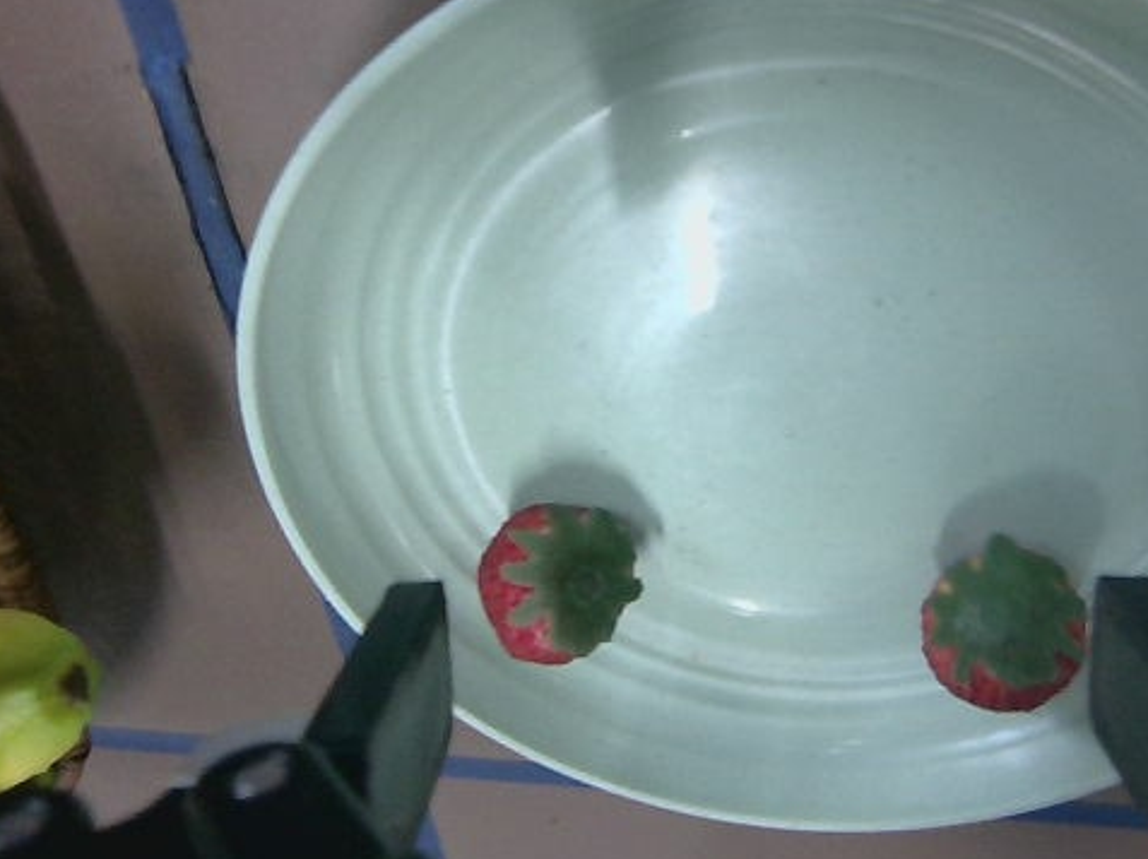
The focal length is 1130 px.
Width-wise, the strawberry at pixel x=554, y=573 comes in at 1.2 inches.
